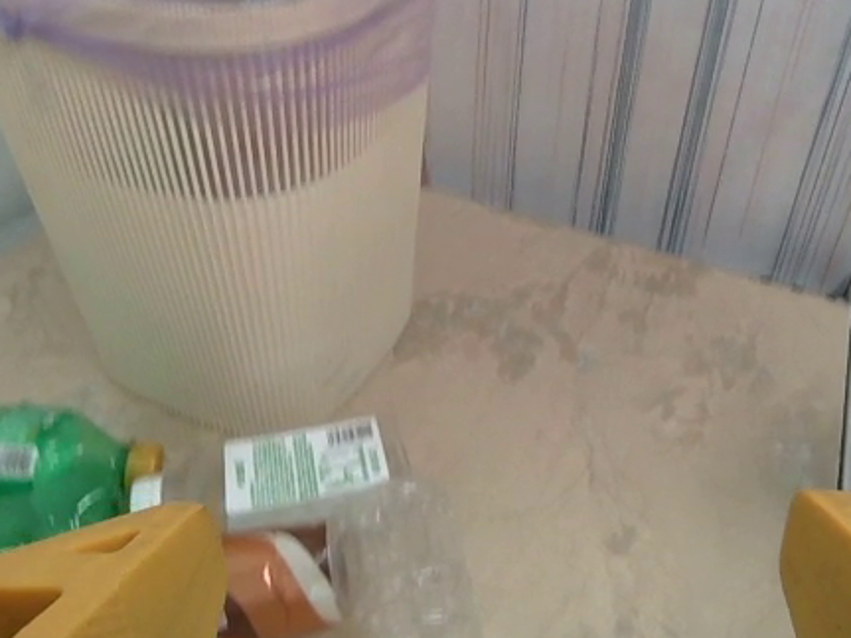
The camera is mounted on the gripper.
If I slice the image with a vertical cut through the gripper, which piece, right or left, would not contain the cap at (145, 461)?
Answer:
Right.
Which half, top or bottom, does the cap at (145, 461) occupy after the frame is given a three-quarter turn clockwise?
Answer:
Bottom.
